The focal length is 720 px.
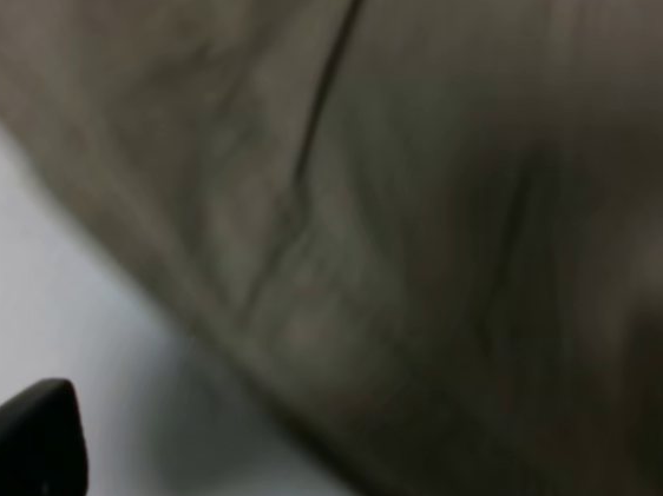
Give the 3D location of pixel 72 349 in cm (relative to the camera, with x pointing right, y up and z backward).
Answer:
(-5.8, -2.3, -16.5)

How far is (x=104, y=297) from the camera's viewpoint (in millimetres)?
166

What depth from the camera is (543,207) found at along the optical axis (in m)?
0.191

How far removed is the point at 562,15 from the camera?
7.59 inches

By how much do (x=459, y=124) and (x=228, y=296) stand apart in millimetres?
74

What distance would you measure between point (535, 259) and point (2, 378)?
132mm

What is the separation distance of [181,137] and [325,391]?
0.070 meters

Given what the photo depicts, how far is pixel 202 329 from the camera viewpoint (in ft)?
0.565

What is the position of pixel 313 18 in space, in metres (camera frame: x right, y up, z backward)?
(-0.005, 0.057, -0.178)

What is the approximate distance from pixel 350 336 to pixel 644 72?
0.109m

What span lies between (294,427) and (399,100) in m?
0.086

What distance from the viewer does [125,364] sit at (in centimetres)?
16.8

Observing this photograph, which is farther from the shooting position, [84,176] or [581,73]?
[581,73]

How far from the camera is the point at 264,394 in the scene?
0.577ft

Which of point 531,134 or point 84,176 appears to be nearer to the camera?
point 84,176

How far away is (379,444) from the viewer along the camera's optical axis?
0.583 ft

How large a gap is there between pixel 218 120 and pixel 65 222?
0.138ft

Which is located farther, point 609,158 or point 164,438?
point 609,158

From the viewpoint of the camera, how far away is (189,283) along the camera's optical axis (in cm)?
17.1

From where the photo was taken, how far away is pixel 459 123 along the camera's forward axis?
18.7 centimetres

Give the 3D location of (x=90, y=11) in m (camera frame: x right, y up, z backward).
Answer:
(-0.054, 0.054, -0.164)
